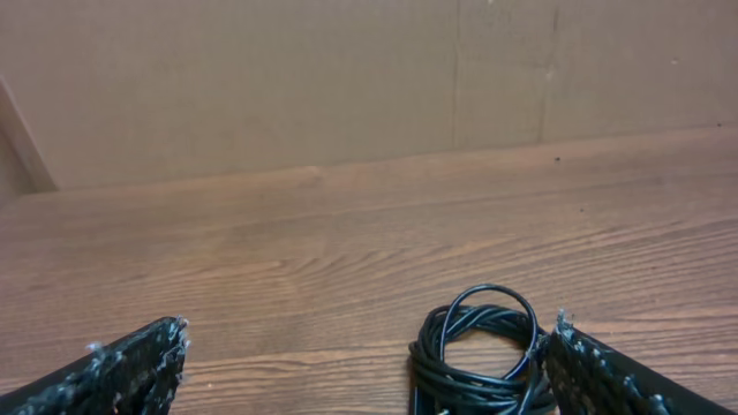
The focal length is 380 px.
<question>If you measured straight from the point at (266,61) to the coil at (479,357) with a ruler, what would you get? It may not be in the frame, in which case answer null.</question>
<answer>48.0 cm</answer>
<question>depth of the point at (459,126)</question>
<answer>60.5 cm</answer>
<question>Let me know the depth of the point at (519,337).</question>
<answer>28.8 cm</answer>
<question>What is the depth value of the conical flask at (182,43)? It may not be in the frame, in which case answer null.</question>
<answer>null</answer>
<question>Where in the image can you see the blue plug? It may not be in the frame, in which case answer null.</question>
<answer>null</answer>
